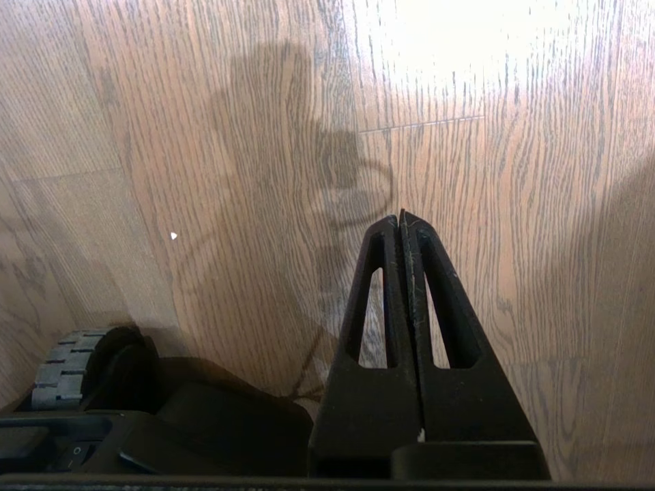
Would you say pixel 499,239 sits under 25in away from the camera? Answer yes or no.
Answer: yes
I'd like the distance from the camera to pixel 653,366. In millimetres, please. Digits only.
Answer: 532
